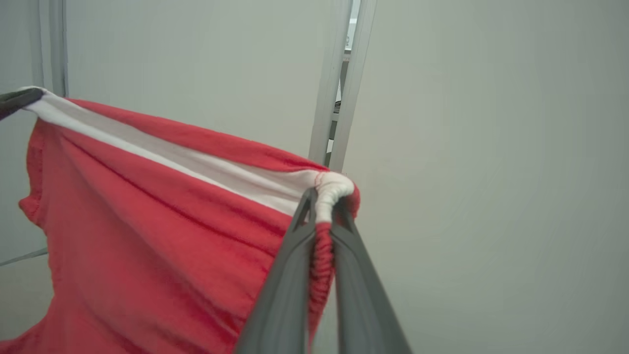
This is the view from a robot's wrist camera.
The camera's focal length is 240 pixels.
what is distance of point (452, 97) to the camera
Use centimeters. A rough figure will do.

It's about 43 centimeters away.

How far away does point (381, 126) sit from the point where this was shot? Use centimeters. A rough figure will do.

That's 49 centimeters.

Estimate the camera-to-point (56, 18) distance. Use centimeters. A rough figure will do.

About 68 centimeters from the camera.

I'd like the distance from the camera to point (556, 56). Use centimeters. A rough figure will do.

The depth is 37 centimeters.

